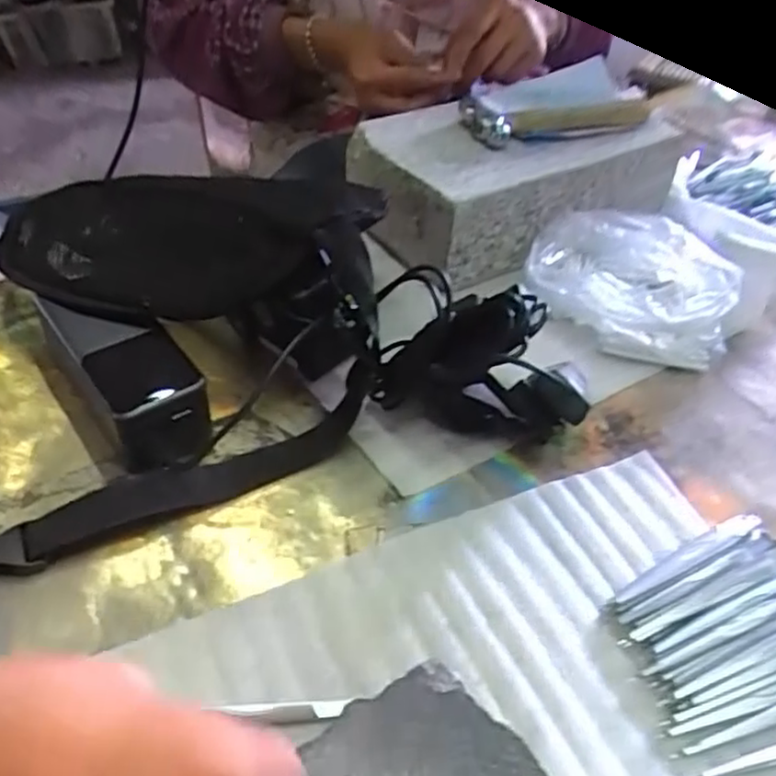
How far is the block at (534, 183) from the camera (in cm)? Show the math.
Edges: (347, 166), (671, 183)
Actual size ≈ 26.4 cm
Size in the image = √((671 − 347)² + (183 − 166)²) = 324 px
Focal length ≈ 720 px
Distance from the camera = focal length × actual size / size in the image = 720 × 26.4 / 324 = 58.7 cm
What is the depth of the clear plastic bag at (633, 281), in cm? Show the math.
Edges: (524, 282), (741, 282)
Actual size ≈ 15.6 cm
Size in the image = 741 − 524 = 217 px
Distance from the camera = focal length × actual size / size in the image = 720 × 15.6 / 217 = 51.8 cm
